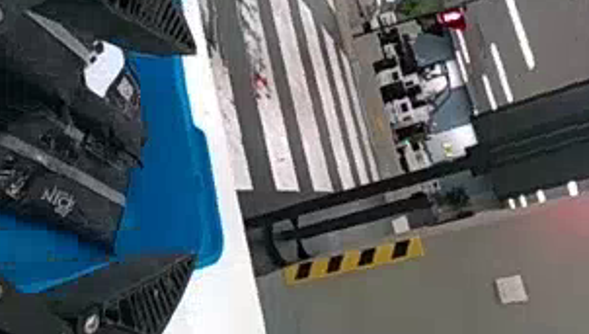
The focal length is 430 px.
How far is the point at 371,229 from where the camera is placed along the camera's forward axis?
16.195ft

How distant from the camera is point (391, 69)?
24.435 feet

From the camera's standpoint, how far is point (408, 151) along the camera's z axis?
26.373ft

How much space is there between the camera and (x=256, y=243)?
227.0 cm

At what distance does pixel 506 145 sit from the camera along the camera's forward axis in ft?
4.609

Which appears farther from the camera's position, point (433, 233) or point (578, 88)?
point (433, 233)

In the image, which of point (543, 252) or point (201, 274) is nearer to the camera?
point (201, 274)

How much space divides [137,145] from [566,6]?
16.242ft

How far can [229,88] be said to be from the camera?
7.917ft

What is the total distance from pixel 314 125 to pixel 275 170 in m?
1.185

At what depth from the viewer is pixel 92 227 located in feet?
1.042

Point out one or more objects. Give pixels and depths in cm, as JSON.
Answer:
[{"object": "packets", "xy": [69, 172], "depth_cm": 29.9}]

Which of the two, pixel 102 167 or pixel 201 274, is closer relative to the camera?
pixel 102 167

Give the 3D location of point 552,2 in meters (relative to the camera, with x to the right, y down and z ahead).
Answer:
(2.837, -1.805, 4.284)

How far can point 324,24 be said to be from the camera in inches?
219.68

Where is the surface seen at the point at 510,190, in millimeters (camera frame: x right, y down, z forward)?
(794, 88, 1485)

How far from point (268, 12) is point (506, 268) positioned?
2542mm

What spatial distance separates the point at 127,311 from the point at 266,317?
83.15 inches
